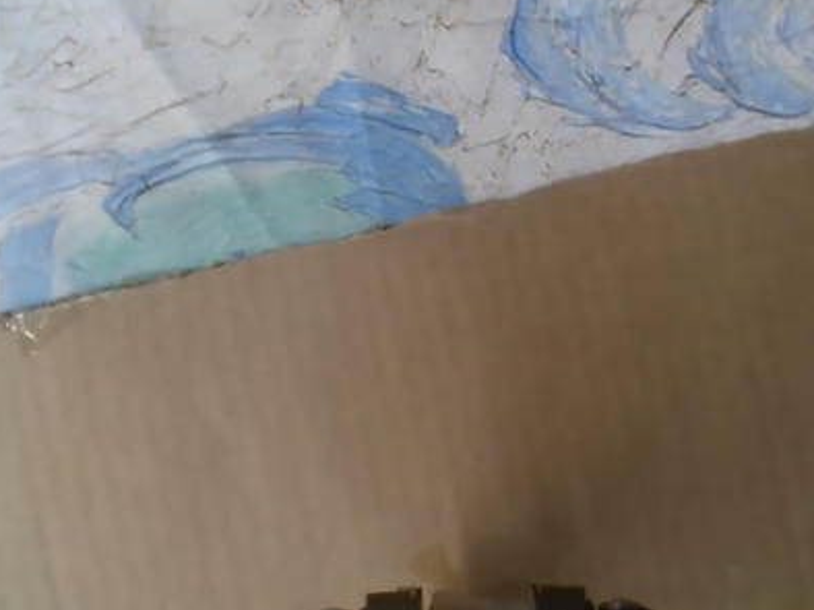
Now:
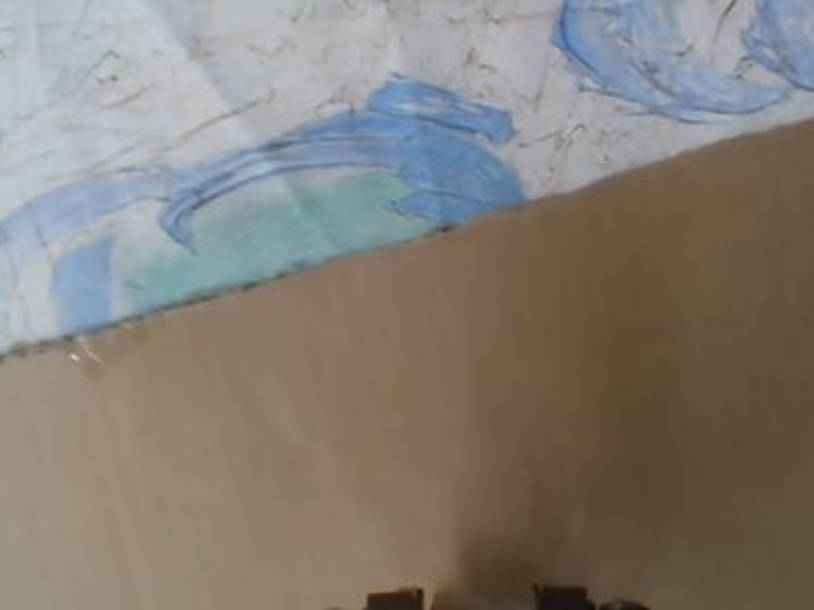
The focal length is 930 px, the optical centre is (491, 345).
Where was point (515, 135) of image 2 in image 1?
[460, 139]
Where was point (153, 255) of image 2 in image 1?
[96, 237]
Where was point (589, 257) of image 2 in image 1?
[526, 262]
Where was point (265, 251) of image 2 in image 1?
[207, 239]
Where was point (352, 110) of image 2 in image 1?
[300, 106]
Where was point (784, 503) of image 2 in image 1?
[705, 516]
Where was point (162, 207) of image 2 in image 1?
[107, 191]
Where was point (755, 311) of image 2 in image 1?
[686, 324]
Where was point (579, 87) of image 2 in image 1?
[525, 96]
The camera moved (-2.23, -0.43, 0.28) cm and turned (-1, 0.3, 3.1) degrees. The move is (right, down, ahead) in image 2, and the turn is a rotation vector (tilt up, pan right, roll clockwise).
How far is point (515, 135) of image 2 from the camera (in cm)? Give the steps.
In image 1: (460, 139)
Lens distortion: small
With the camera's turn undone = (460, 139) rotated by (1, -0.3, -3.1) degrees = (443, 124)
Disparity in x = 443 - 515 = -72 px
Pixels from centre = 443 - 491 = -48 px
Depth = (focal length · move right - pixels from centre · move ahead) / disparity = (930 · (-2.23) - (-48) · 0.28) / (-72) = (-2073.9 - (-13.44)) / (-72) = -2060.46 / (-72) = 28.6 cm
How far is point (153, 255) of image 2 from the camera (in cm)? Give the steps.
In image 1: (96, 237)
Lens distortion: small
With the camera's turn undone = (96, 237) rotated by (1, -0.3, -3.1) degrees = (84, 242)
Disparity in x = 84 - 153 = -69 px
Pixels from centre = 84 - 491 = -407 px
Depth = (focal length · move right - pixels from centre · move ahead) / disparity = (930 · (-2.23) - (-407) · 0.28) / (-69) = (-2073.9 - (-113.96)) / (-69) = -1959.94 / (-69) = 28.4 cm
